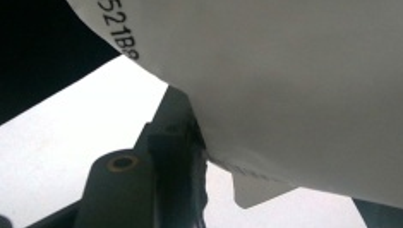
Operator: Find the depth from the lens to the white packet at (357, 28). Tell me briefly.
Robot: The depth at the white packet at (357, 28) is 52 millimetres.
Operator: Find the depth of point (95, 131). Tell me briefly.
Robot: The depth at point (95, 131) is 377 millimetres.
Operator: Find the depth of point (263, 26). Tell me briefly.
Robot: The depth at point (263, 26) is 61 millimetres.
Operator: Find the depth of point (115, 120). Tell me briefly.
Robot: The depth at point (115, 120) is 388 millimetres.
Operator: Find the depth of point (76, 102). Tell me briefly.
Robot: The depth at point (76, 102) is 445 millimetres.
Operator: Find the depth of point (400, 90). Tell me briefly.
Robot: The depth at point (400, 90) is 51 millimetres.
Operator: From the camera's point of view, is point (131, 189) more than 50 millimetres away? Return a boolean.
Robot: true
